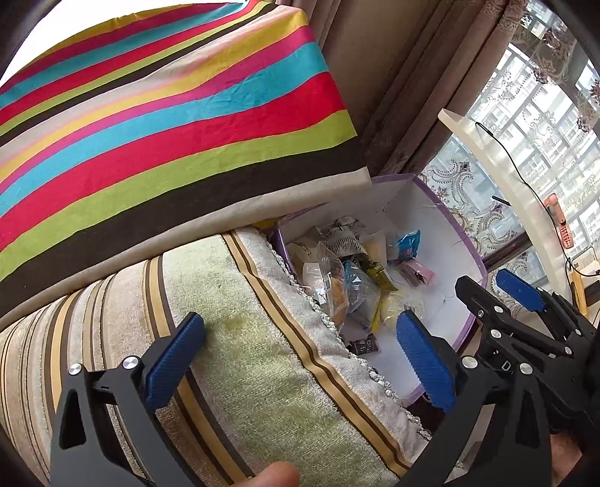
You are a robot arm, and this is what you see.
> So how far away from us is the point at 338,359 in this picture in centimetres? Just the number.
12.3
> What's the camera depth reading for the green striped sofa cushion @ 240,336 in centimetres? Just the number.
11.1
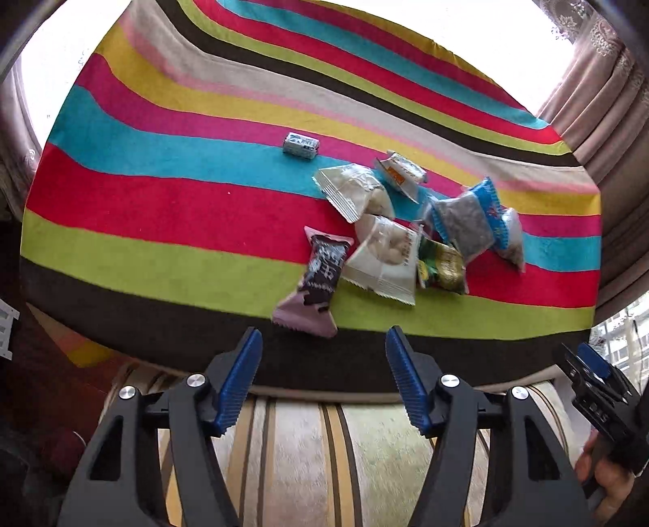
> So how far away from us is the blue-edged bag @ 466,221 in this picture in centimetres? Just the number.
20.8
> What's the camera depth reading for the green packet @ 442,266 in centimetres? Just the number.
19.8
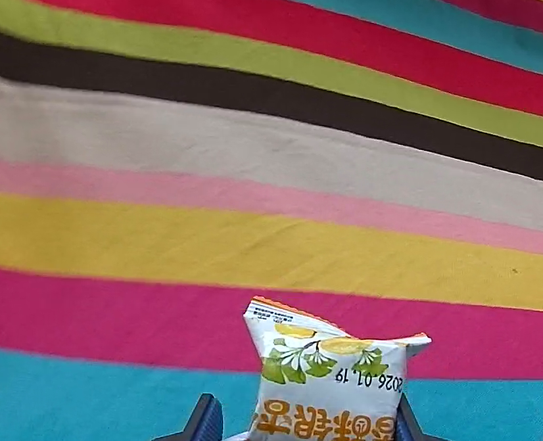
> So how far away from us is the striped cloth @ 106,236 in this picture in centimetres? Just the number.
19.6
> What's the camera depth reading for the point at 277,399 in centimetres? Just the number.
9.8
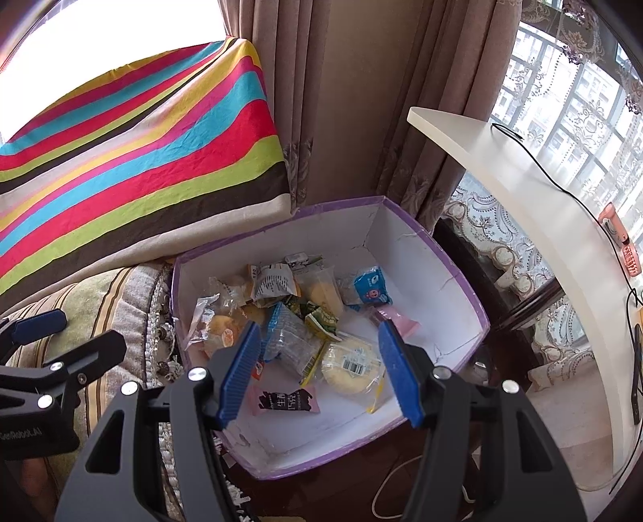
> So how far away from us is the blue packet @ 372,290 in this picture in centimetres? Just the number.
32.6
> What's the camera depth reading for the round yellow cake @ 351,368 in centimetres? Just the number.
26.8
